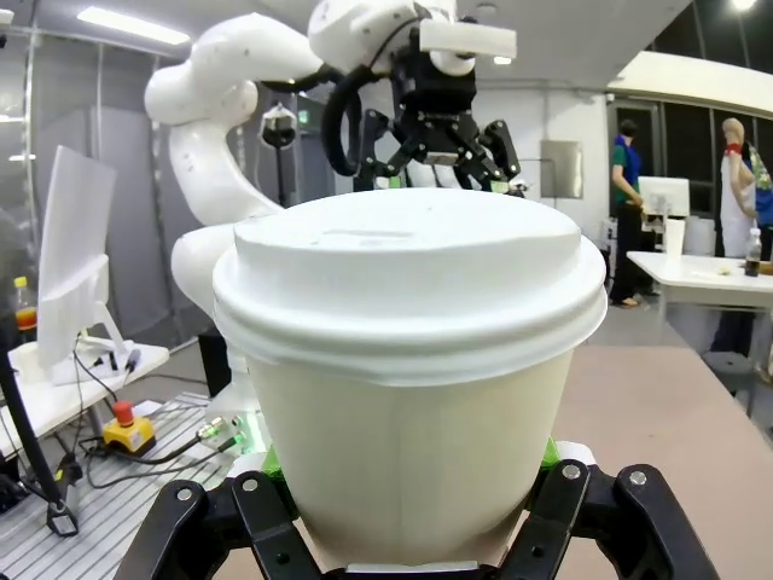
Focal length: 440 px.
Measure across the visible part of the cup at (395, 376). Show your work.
Real size ≈ 6.1 cm
Edges: (253, 381), (567, 372)
Size in the image = √((567 − 253)² + (381 − 372)²) = 314 px
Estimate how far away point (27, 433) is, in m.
0.387
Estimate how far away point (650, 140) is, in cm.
516.2
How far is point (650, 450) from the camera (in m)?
0.437
